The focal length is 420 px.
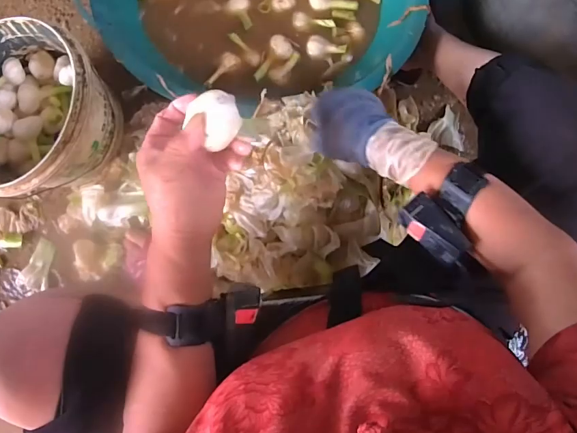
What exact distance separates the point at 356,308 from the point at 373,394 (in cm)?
15.7

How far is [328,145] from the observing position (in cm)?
44.3

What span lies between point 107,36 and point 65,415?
1.651 feet

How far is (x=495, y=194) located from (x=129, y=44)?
52.2 cm

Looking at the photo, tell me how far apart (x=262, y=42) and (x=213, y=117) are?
37.3 centimetres

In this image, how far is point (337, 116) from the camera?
425mm

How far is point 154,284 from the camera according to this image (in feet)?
1.072

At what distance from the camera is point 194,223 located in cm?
33.2

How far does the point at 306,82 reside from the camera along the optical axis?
0.624 m

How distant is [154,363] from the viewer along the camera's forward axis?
0.320m

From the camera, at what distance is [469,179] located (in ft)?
1.158

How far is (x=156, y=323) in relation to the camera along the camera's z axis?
12.81 inches

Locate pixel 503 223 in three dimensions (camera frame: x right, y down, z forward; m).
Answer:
(0.190, 0.006, 0.332)

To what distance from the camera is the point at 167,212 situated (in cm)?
31.7

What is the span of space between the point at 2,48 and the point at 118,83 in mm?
230

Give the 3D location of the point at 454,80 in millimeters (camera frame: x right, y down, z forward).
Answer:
(249, -193, 554)

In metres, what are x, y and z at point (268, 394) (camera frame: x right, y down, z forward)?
(-0.009, 0.121, 0.266)

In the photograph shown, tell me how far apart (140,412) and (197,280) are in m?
0.126
